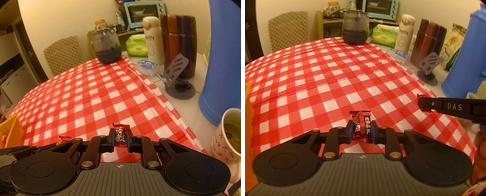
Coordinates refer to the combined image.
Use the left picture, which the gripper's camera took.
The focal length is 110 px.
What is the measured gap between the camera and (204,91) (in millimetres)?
199

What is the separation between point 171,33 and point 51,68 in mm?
1220

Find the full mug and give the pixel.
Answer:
[227, 135]

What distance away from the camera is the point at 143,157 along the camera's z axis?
64mm

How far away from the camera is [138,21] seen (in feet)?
3.018

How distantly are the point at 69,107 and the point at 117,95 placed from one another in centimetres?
15.7

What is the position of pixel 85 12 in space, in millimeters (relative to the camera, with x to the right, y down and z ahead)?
(-399, -1070, 944)

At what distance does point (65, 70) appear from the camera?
111.0 centimetres

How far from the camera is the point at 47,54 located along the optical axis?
93.9 centimetres

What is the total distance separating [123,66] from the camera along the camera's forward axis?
1.446ft

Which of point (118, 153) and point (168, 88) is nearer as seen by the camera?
point (118, 153)

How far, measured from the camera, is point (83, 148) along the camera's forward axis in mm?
87

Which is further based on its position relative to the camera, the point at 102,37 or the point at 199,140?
the point at 102,37

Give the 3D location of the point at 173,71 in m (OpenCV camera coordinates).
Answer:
(0.131, -0.079, 0.245)

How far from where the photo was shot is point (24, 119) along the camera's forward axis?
353 mm

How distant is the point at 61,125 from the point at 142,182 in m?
0.296

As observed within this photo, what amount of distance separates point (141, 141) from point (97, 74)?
1.322 ft

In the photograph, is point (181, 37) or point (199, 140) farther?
point (181, 37)
